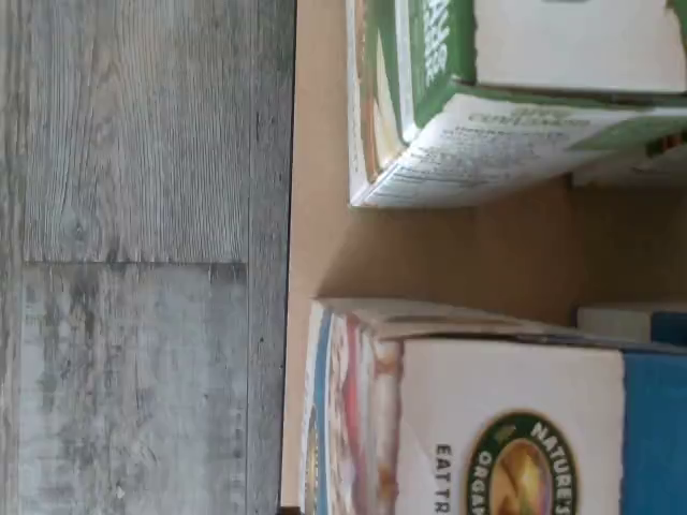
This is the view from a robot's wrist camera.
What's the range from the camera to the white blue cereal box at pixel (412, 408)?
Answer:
116 mm
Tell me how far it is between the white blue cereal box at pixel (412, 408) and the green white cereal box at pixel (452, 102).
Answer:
59 mm
